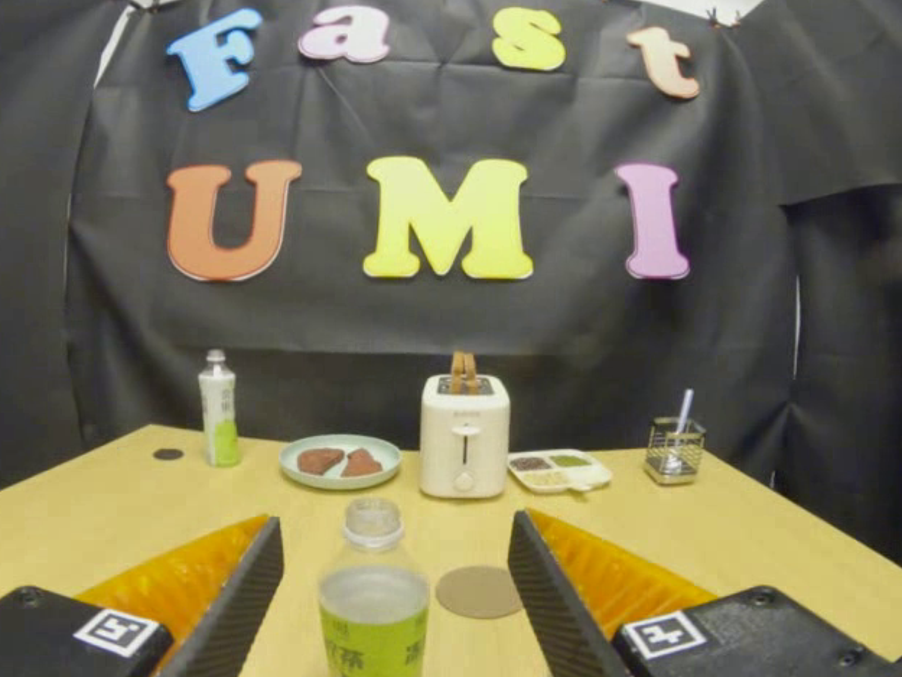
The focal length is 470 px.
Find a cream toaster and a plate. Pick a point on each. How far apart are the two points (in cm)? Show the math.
Cream toaster: pixel (461, 416), depth ≈ 57.7 cm
Plate: pixel (339, 440), depth ≈ 77.6 cm
Offset across the image ≈ 20.6 cm
Depth offset = 77.6 - 57.7 = 19.9 cm
Distance = sqrt(offset across the image^2 + depth offset^2) = sqrt(20.6^2 + 19.9^2) = 28.6 cm
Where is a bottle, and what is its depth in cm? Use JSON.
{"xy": [384, 614], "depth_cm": 17.2}
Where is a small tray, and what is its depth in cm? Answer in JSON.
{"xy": [550, 469], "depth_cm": 66.2}
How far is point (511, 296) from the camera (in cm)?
89.1
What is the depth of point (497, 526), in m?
0.501
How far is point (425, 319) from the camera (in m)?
0.888
